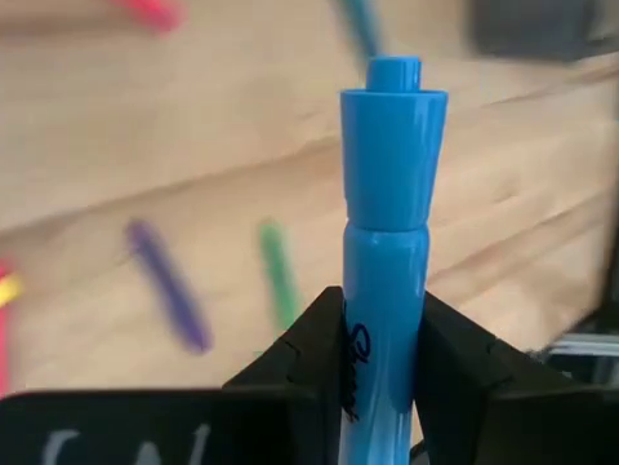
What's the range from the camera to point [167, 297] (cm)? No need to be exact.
approximately 24 centimetres
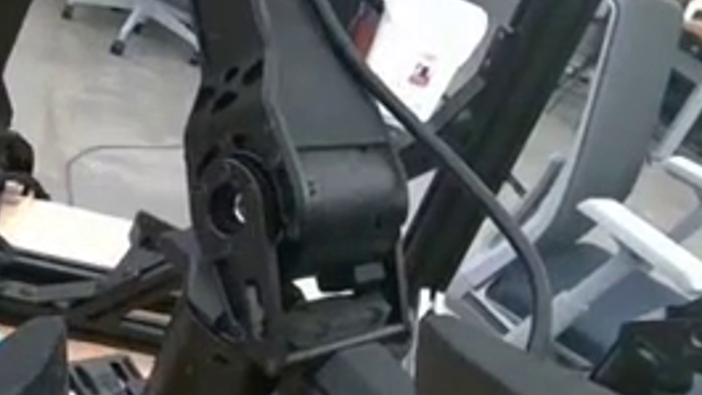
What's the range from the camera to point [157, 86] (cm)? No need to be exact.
approximately 349 centimetres
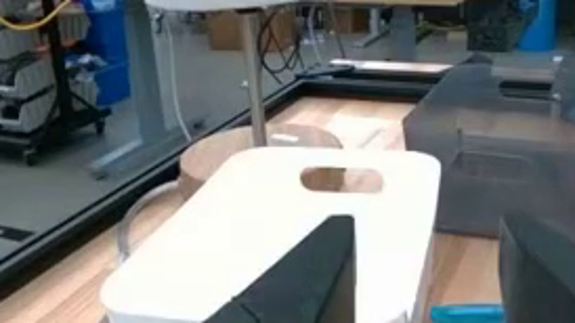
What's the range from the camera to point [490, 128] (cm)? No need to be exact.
approximately 63 centimetres
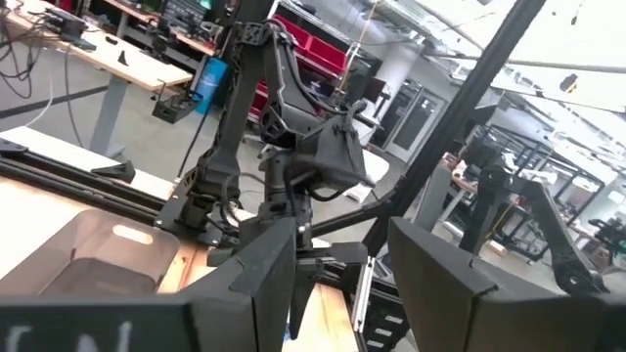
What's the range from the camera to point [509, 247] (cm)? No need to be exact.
approximately 482 centimetres
